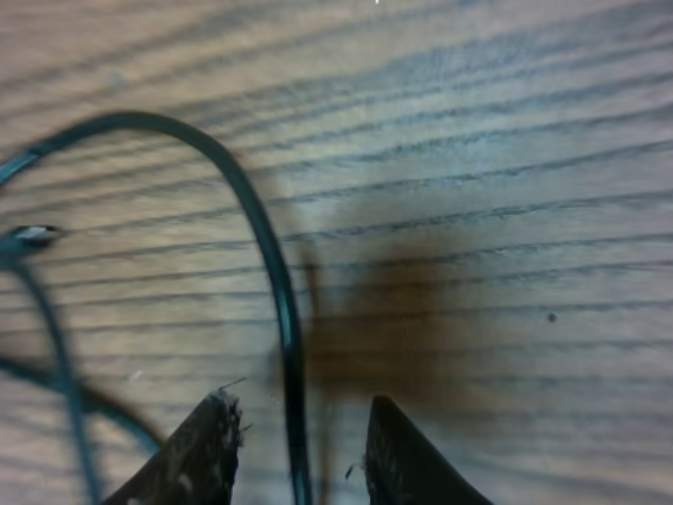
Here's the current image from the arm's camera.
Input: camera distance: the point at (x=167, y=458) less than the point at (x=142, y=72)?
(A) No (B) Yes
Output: (B)
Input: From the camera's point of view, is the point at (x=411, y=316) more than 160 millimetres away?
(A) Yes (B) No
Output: (B)
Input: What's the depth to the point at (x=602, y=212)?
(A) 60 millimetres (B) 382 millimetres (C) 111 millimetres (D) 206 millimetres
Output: (C)
